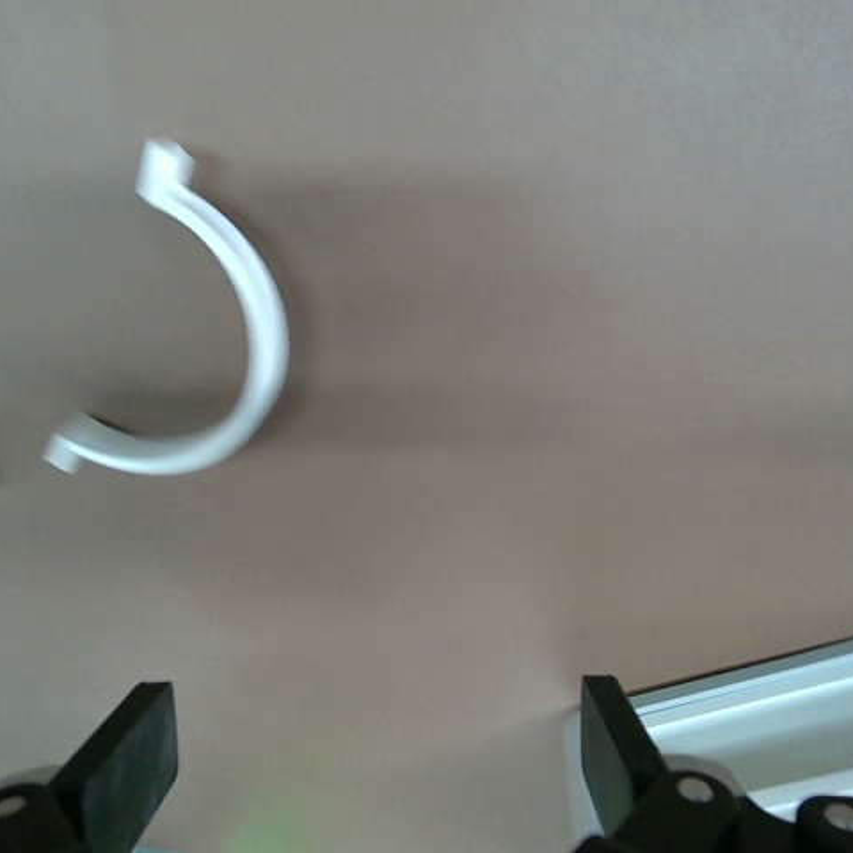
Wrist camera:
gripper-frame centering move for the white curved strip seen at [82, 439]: Left 0.19 meters; up 0.04 meters
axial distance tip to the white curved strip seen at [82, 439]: 0.23 meters
